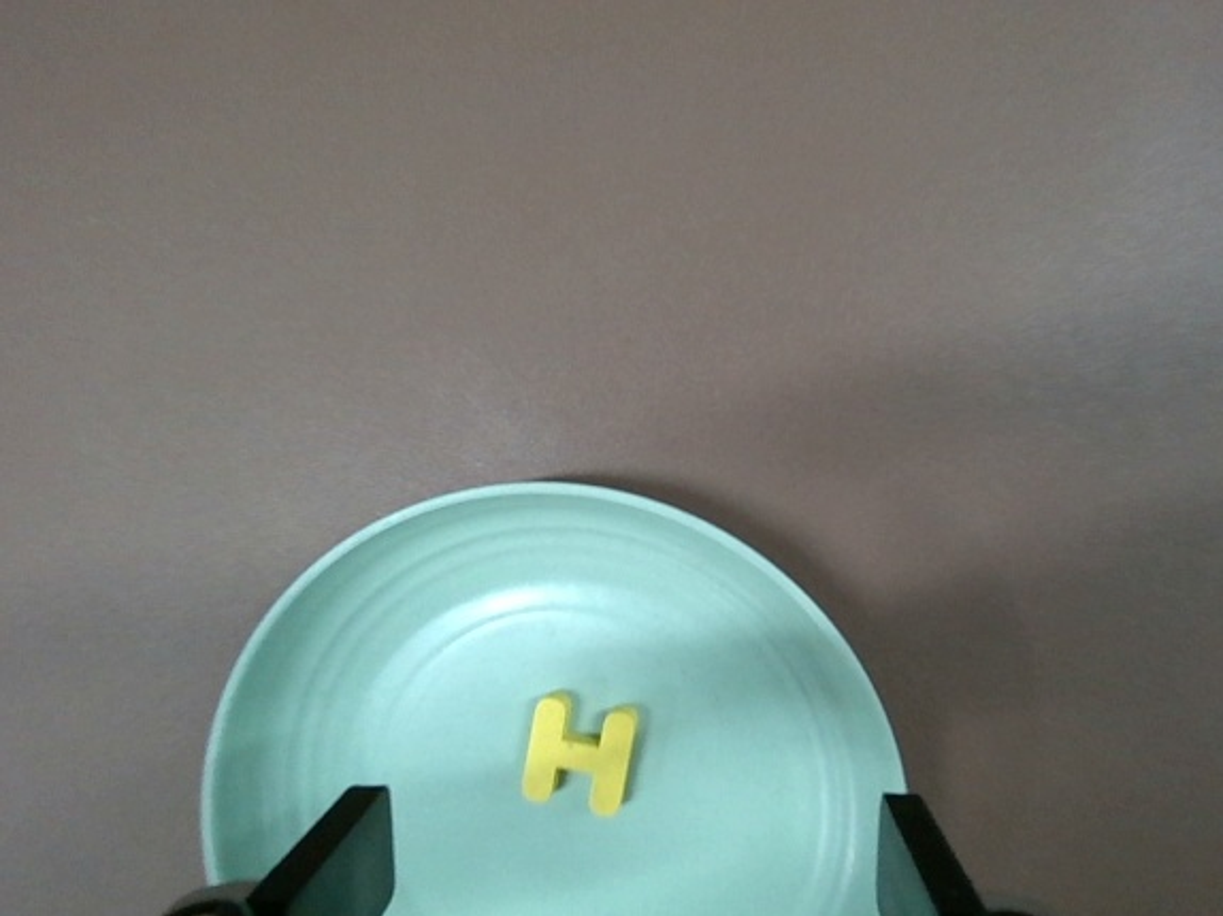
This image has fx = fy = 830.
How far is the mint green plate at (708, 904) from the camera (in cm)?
23.2
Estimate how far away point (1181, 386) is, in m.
0.236
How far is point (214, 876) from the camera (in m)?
0.234
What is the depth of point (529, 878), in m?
0.253
